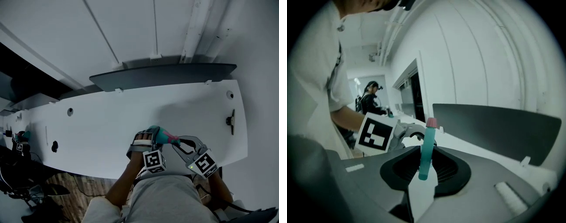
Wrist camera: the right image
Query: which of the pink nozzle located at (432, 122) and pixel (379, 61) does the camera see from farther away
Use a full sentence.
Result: Of the two, the pink nozzle located at (432, 122) and pixel (379, 61), the farther is pixel (379, 61).
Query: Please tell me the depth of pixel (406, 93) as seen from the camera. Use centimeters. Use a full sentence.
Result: From where the picture was taken, pixel (406, 93) is about 213.2 centimeters away.
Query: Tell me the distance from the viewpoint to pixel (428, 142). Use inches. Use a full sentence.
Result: The camera is separated from pixel (428, 142) by 3.8 inches.
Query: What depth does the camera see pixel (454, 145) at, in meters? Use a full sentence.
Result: Pixel (454, 145) has a depth from the camera of 0.372 meters.
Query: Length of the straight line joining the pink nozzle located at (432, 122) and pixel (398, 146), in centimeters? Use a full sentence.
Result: A string stretched from the pink nozzle located at (432, 122) to pixel (398, 146) would measure 10.4 centimeters.
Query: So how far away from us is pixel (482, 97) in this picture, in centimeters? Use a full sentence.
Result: The distance from the camera to pixel (482, 97) is 43.7 centimeters.
